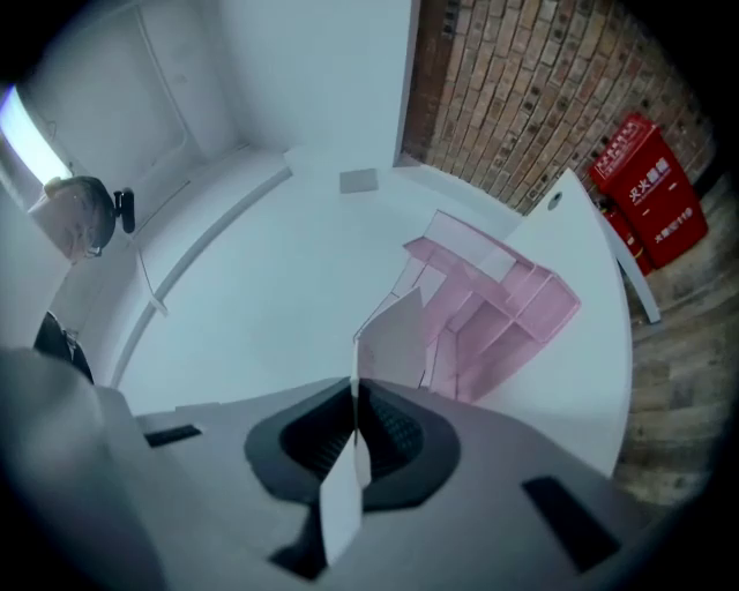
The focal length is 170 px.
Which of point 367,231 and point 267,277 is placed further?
point 367,231

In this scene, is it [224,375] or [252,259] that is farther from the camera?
[252,259]

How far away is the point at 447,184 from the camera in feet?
2.577

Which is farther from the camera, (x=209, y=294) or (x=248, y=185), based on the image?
(x=248, y=185)

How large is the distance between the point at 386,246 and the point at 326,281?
32.8 centimetres

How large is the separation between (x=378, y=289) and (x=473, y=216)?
598 millimetres

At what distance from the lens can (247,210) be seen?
0.941m

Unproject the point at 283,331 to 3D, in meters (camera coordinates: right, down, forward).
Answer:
(-0.321, 0.148, 0.661)

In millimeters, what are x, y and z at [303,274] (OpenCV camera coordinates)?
(-271, -95, 759)

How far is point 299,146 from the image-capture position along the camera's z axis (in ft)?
3.113

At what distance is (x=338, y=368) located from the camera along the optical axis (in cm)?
60.9

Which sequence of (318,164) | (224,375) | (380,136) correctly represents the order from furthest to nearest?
(318,164) → (380,136) → (224,375)

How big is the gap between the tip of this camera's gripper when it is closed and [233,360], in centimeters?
76.6

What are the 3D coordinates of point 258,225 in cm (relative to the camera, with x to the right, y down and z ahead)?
(-60.9, -40.4, 88.4)

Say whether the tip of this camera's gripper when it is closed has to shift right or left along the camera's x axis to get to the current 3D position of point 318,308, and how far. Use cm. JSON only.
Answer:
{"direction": "left", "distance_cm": 17.7}

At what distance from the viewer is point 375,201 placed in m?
0.937

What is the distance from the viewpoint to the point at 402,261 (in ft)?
2.561

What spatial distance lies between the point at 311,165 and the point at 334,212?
0.379 metres

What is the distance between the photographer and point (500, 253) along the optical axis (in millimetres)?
417

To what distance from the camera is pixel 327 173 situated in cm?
89.6

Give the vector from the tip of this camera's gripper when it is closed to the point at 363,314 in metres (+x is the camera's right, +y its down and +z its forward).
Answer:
(0.006, 0.024, 0.582)

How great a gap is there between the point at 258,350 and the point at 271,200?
36.00 inches

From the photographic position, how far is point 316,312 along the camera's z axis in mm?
693

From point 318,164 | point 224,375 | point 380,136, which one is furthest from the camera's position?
point 318,164

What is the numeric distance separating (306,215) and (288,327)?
2.039 feet

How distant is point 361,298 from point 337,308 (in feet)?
0.353

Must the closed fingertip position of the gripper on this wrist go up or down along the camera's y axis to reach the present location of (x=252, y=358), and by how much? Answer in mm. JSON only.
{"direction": "down", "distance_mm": 204}
